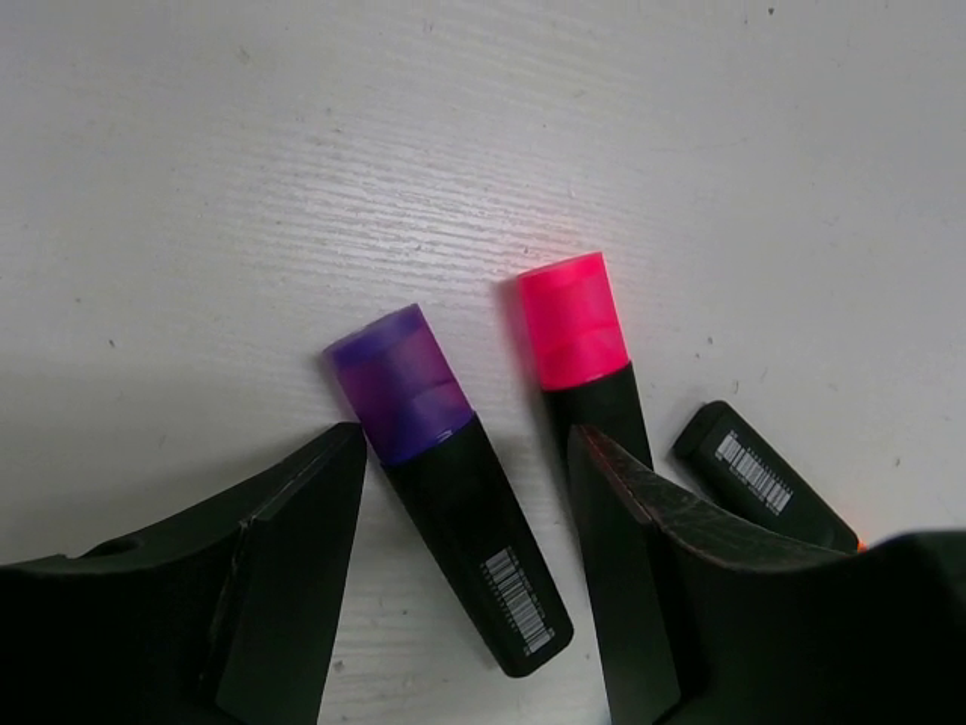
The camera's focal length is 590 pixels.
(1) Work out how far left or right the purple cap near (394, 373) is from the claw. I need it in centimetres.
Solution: 1.6 cm left
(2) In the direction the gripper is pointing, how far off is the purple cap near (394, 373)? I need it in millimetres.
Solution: 6 mm
